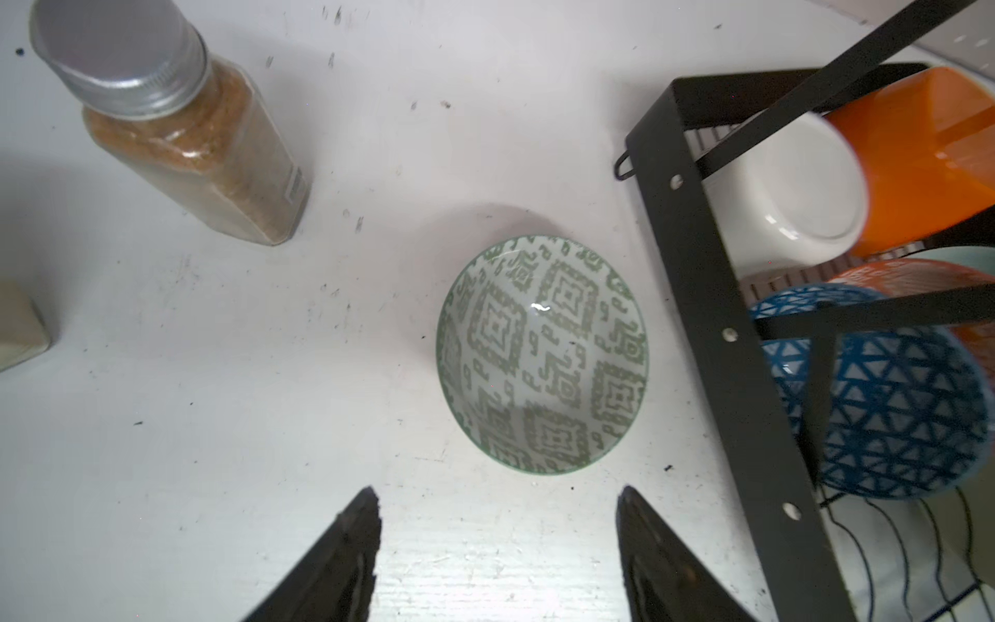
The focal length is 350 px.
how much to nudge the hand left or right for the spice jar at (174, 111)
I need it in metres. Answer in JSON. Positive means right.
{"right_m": -0.112}

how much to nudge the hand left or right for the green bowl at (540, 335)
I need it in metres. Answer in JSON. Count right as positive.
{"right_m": 0.033}

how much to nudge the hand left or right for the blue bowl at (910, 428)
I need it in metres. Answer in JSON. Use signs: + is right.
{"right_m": 0.244}

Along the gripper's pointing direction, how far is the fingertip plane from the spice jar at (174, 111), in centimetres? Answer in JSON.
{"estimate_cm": 7.9}

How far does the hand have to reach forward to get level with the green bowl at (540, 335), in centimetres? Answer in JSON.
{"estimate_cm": 13.9}

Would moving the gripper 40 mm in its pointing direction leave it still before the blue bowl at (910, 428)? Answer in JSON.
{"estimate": true}

